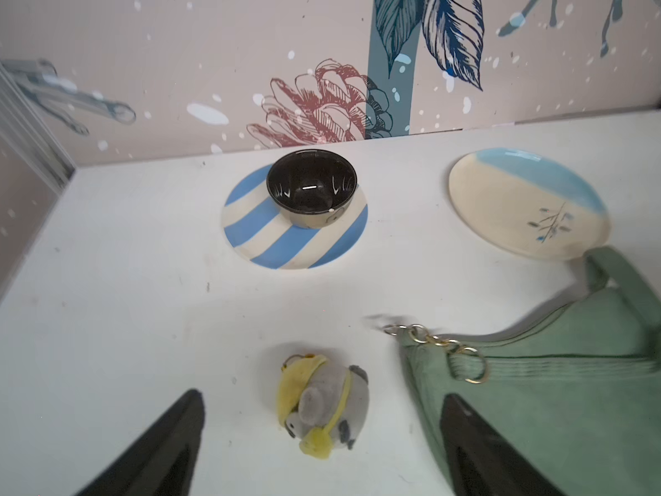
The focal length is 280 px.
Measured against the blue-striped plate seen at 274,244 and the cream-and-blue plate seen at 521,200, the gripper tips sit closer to the blue-striped plate.
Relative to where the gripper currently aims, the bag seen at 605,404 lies 258 millimeters to the right and 150 millimeters down.
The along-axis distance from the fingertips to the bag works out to 105 millimeters.
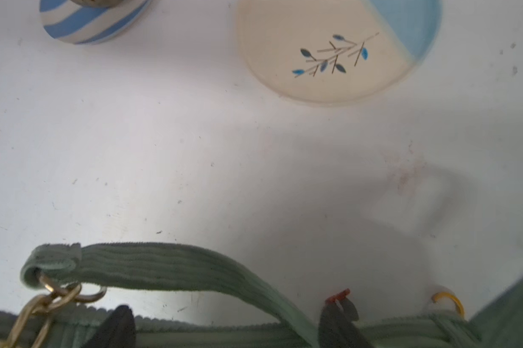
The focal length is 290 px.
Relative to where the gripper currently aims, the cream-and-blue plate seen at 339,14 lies 119 millimeters to the right and 79 millimeters up.
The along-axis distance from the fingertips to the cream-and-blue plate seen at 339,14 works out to 279 millimeters.
